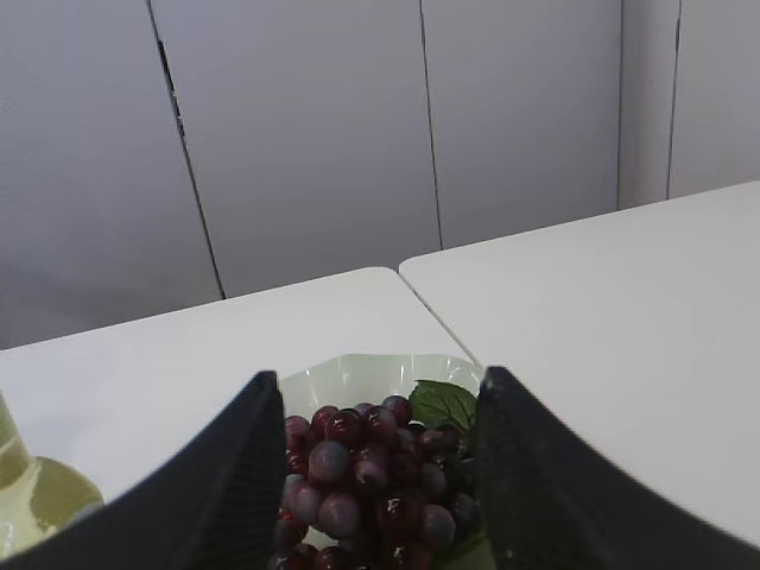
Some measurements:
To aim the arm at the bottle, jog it 11.0 centimetres left and 7.9 centimetres down.
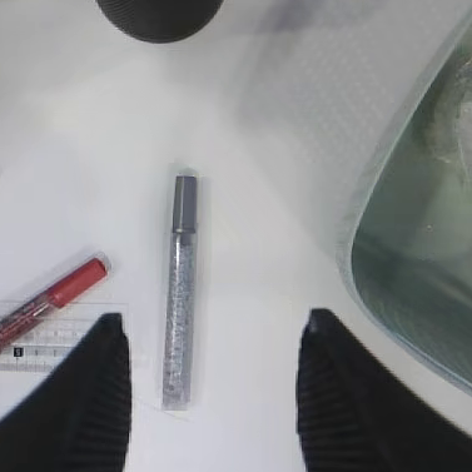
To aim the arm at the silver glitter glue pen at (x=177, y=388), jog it 1.6 centimetres left and 16.1 centimetres down.
